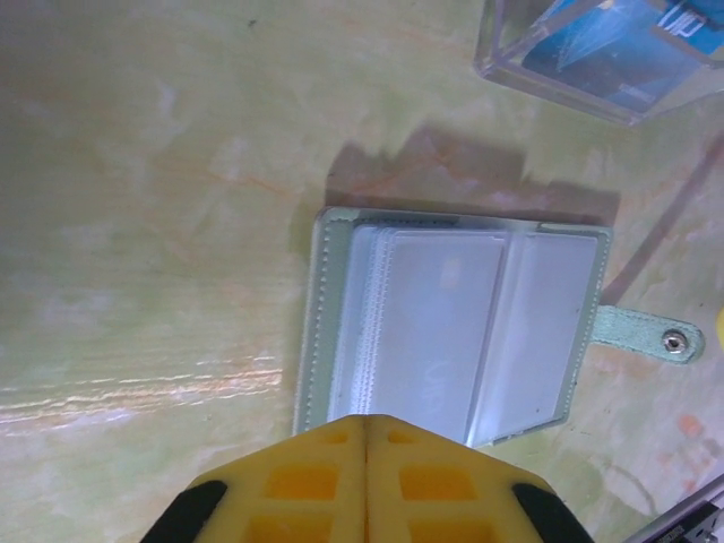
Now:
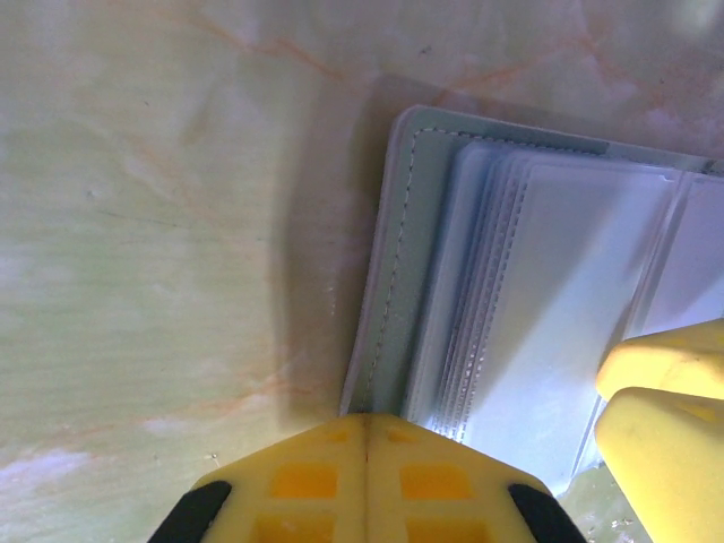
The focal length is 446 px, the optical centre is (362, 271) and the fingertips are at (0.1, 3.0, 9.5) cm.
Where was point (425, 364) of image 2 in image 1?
[344, 358]
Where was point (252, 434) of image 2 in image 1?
[234, 404]
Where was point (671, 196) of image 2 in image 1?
[507, 247]
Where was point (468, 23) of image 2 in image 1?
[357, 157]
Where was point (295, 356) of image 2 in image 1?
[261, 353]
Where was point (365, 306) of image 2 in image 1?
[303, 320]
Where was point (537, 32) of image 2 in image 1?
[403, 156]
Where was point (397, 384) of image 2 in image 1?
[326, 371]
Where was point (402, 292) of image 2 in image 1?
[326, 313]
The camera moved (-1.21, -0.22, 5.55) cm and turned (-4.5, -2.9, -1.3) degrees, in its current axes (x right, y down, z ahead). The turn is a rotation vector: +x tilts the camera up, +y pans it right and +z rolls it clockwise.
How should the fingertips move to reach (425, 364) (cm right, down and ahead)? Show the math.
In image 1: (344, 358)
Lens distortion: small
Corrected for the turn = (344, 358) rotated by (4.5, 2.9, 1.3) degrees = (365, 322)
Shift in x = 365 - 425 = -60 px
Pixels from centre = 365 - 362 = 3 px
Depth = (focal length * move right - pixels from centre * move ahead) / shift = (446 * (-1.21) - 3 * 5.55) / (-60) = (-539.66 - 16.65) / (-60) = -556.31 / (-60) = 9.3 cm
Right of the camera = (x - centre x) * depth / focal length = (425 - 362) * 9.3 / 446 = 1.3 cm
Down from the camera = (y - centre y) * depth / focal length = (364 - 271) * 9.3 / 446 = 1.9 cm
Offset = (right, down, depth) - fingertips = (1.3, 1.9, 9.3) - (0.1, 3.0, 9.5) = (1.2, -1.1, -0.2) cm
If I closed now, would that point be between the fingertips? maybe
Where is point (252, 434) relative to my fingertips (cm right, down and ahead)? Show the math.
In image 1: (234, 404)
Lens distortion: small
Corrected for the turn = (234, 404) rotated by (4.5, 2.9, 1.3) degrees = (258, 363)
Shift in y = 363 - 434 = -71 px
Pixels from centre = 363 - 271 = 92 px
Depth = (focal length * move down - pixels from centre * move ahead) / shift = (446 * (-0.22) - 92 * 5.55) / (-71) = (-98.12 - 510.6) / (-71) = -608.72 / (-71) = 8.6 cm
Right of the camera = (x - centre x) * depth / focal length = (252 - 362) * 8.6 / 446 = -2.1 cm
Down from the camera = (y - centre y) * depth / focal length = (434 - 271) * 8.6 / 446 = 3.1 cm
Offset = (right, down, depth) - fingertips = (-2.1, 3.1, 8.6) - (0.1, 3.0, 9.5) = (-2.2, 0.1, -0.9) cm
If I closed now, would that point be between the fingertips? maybe
